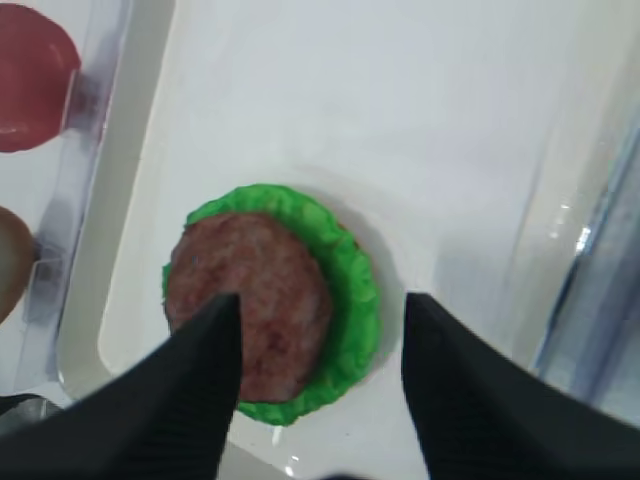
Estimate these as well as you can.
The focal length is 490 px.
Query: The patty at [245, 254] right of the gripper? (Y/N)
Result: N
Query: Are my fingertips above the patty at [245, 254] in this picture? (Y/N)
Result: N
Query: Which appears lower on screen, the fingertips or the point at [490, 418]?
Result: the point at [490, 418]
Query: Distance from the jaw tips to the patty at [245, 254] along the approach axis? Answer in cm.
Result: 9.4
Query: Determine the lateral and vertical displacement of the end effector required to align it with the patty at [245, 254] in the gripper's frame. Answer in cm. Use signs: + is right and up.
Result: -3.4, -2.5
